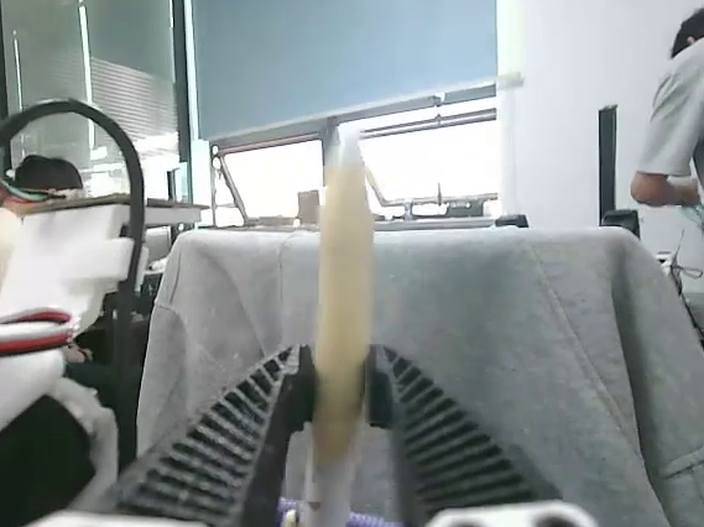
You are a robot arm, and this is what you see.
Looking through the camera, the spot at (x=360, y=35) is about 230 cm away.
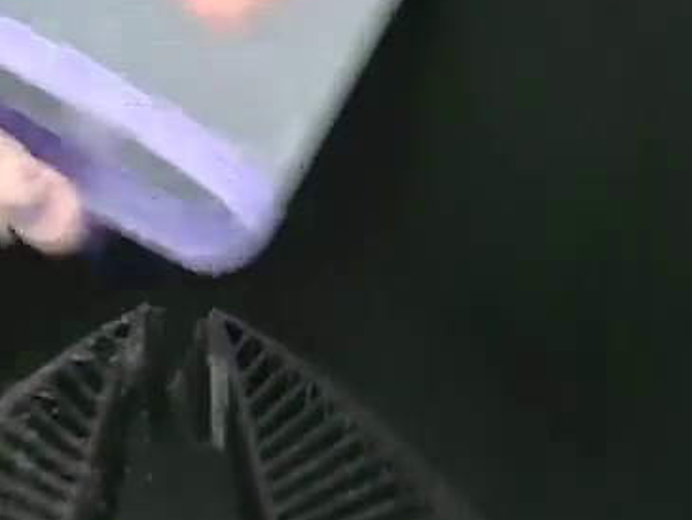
Looking through the camera, the spot at (x=143, y=481) is about 28 cm away.
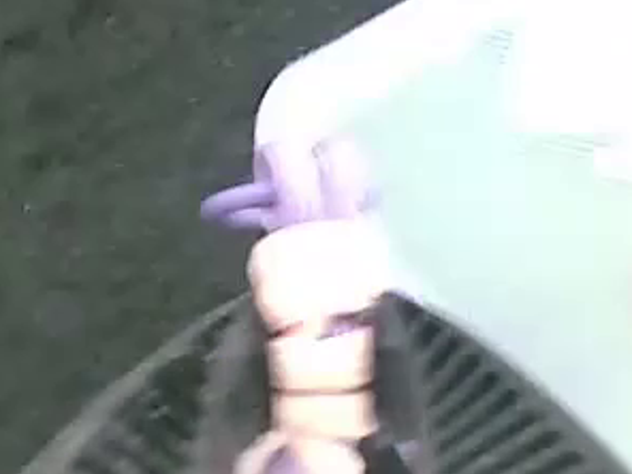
Looking through the camera, the spot at (x=274, y=351) is about 13 cm away.
